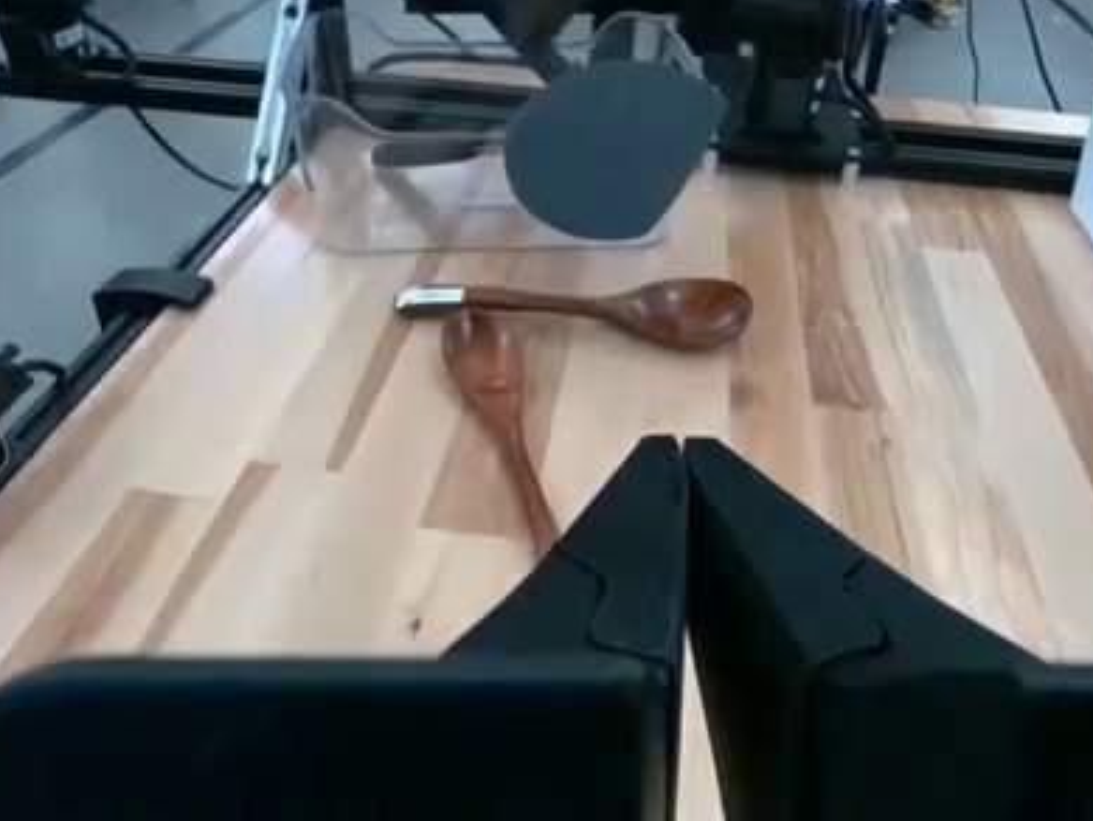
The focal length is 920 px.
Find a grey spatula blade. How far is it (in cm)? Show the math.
Location: (611, 133)
Opposite edges: (549, 227), (657, 66)
Apparent size = √((657 − 549)² + (227 − 66)²) = 194 px
Physical size ≈ 10.2 cm
Depth = focal length × physical size ÷ apparent size = 920 × 10.2 ÷ 194 = 48.4 cm
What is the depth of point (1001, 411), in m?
0.481
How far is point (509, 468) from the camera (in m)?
0.426
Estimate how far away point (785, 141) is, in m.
0.702
